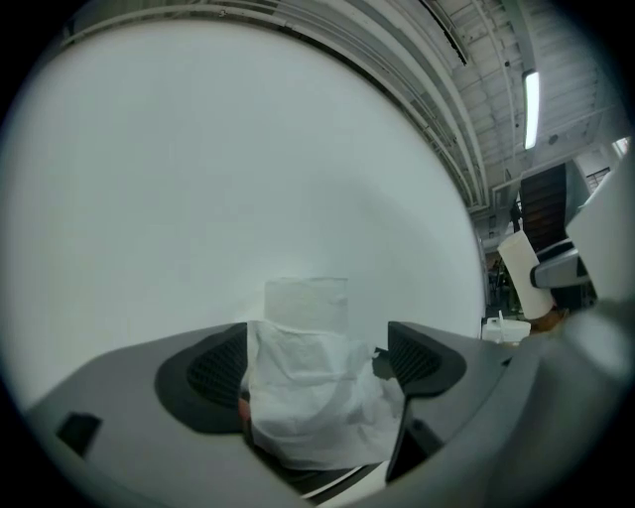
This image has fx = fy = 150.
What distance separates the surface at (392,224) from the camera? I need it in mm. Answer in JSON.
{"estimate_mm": 229}
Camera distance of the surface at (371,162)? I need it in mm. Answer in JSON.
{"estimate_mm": 243}
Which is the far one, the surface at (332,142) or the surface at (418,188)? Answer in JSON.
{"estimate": "surface at (418,188)"}
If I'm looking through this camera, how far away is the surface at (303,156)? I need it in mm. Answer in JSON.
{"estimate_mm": 160}
